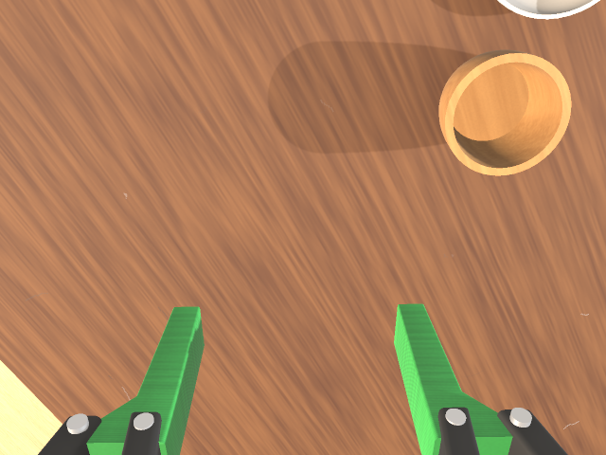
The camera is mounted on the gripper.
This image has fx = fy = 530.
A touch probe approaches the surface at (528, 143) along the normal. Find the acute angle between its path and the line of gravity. approx. 85 degrees
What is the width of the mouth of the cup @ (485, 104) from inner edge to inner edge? approx. 4.0 centimetres
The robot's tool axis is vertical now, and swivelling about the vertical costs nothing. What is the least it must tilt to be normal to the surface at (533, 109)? approx. 75 degrees
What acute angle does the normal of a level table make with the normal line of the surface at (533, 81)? approx. 76 degrees
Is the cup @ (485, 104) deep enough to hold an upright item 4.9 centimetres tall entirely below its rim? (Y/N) N
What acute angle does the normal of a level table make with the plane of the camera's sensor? approx. 64 degrees
